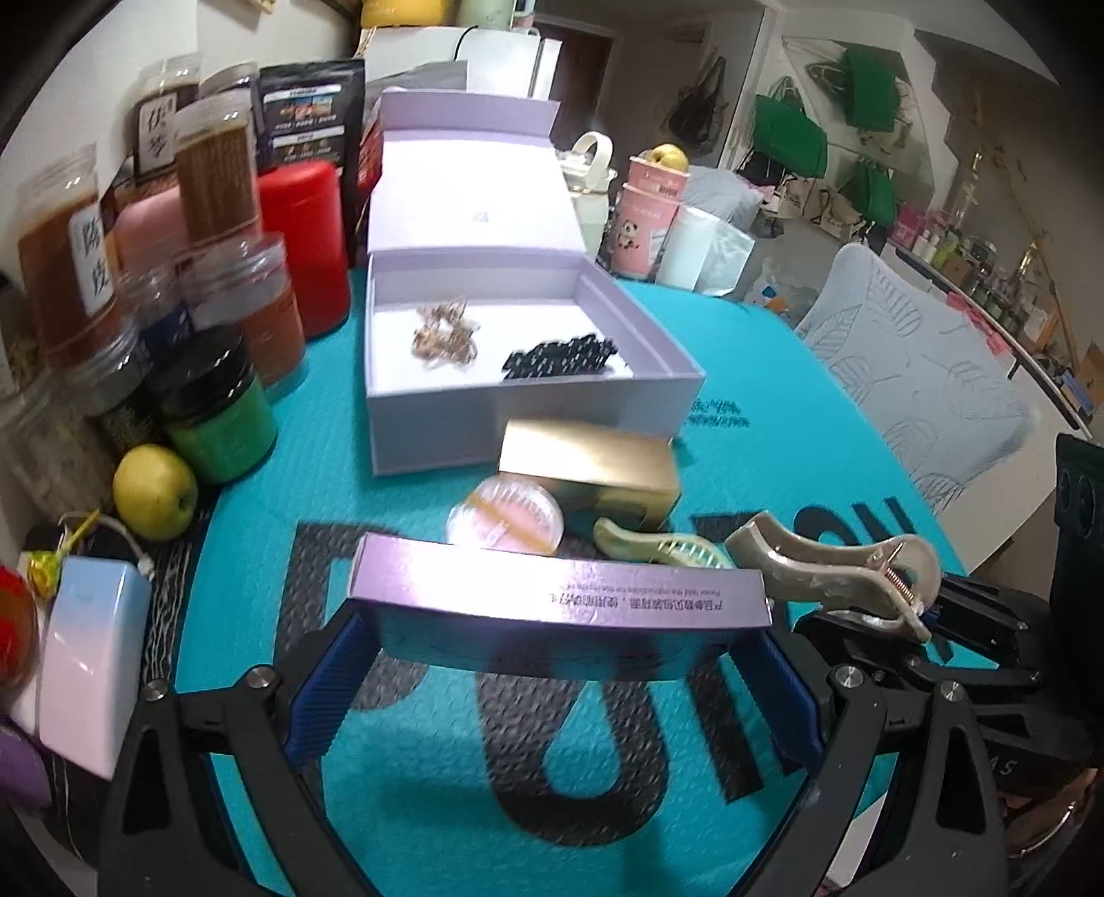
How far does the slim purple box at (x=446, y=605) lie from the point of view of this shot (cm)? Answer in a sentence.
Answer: In this image, the depth of the slim purple box at (x=446, y=605) is roughly 7.2 centimetres.
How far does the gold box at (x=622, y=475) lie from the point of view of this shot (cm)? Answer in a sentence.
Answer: In this image, the depth of the gold box at (x=622, y=475) is roughly 22.5 centimetres.
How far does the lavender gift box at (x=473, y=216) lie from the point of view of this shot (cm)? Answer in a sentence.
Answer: In this image, the depth of the lavender gift box at (x=473, y=216) is roughly 37.1 centimetres.
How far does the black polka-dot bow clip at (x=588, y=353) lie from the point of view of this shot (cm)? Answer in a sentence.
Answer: In this image, the depth of the black polka-dot bow clip at (x=588, y=353) is roughly 33.5 centimetres.
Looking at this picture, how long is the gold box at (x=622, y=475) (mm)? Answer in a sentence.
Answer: Based on the photo, the length of the gold box at (x=622, y=475) is estimated at 99 millimetres.
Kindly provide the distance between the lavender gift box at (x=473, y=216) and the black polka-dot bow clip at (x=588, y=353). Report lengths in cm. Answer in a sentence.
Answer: The vector from the lavender gift box at (x=473, y=216) to the black polka-dot bow clip at (x=588, y=353) has a length of 19.8 centimetres.
